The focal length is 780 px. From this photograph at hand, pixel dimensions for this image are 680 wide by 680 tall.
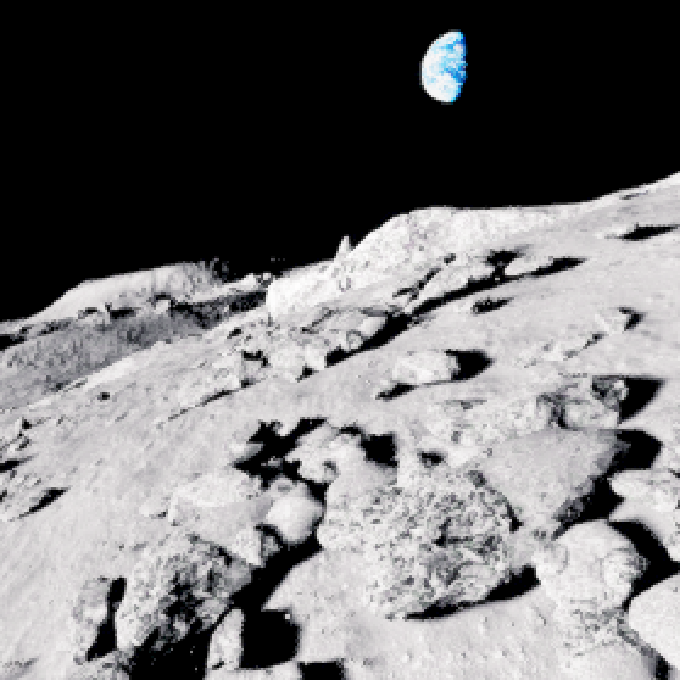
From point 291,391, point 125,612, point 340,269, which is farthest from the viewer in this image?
point 340,269

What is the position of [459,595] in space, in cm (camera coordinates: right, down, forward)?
(99, 225, 735)

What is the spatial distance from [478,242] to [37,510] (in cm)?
1428

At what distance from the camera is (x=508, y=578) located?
7.32 metres

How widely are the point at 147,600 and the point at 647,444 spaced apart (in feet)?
18.2

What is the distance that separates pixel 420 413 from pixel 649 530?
4139 mm

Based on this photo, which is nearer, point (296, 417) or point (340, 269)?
point (296, 417)

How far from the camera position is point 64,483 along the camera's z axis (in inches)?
600

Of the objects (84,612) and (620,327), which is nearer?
(84,612)

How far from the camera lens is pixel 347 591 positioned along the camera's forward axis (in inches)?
331

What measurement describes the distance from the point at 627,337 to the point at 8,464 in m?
16.0

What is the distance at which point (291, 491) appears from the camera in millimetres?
9922

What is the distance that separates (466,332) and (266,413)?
3707 mm

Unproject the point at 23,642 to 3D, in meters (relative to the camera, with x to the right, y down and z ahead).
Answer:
(-4.17, 3.92, 9.96)

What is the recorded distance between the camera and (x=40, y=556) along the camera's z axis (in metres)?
12.2

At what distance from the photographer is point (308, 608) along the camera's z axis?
844 cm

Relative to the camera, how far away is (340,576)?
867cm

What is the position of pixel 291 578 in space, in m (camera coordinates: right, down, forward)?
(-0.62, 2.66, 9.00)

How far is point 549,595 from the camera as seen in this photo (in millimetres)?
7150

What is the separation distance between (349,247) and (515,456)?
77.2ft

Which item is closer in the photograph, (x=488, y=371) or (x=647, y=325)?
(x=647, y=325)

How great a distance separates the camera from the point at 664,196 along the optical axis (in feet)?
55.9

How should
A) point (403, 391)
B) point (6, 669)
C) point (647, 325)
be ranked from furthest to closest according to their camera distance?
point (403, 391)
point (647, 325)
point (6, 669)
